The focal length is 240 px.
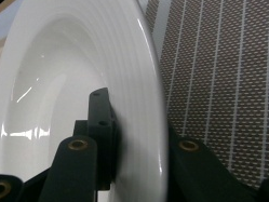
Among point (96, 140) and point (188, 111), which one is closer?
point (96, 140)

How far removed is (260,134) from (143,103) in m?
0.07

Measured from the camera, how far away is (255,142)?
117 mm

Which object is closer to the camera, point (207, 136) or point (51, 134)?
point (207, 136)

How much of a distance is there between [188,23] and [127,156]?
0.398ft

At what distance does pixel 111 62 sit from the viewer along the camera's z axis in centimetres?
8.8

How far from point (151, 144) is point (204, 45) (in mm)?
103

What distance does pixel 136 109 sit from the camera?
0.07 metres

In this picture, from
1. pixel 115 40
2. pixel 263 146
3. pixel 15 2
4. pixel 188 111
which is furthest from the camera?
pixel 15 2

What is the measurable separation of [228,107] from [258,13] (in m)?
0.06

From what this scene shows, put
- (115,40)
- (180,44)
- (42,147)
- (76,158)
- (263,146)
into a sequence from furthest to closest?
(42,147), (180,44), (263,146), (115,40), (76,158)

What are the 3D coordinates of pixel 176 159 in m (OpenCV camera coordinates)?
(0.012, 0.016, 0.068)

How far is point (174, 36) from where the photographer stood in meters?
0.17

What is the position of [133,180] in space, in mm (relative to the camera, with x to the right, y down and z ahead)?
(-1, 24, 71)

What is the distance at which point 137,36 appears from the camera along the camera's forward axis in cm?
7.6

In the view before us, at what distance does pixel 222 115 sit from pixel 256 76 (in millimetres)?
25

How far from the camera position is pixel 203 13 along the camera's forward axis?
6.38 inches

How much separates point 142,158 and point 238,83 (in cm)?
8.4

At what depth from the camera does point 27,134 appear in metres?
0.19

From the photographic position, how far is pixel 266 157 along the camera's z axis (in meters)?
0.11

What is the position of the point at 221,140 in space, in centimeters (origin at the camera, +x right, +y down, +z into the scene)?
(4.3, 2.0, 12.6)

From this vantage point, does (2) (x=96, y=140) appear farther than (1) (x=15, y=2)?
No

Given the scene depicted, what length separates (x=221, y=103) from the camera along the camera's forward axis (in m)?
0.13
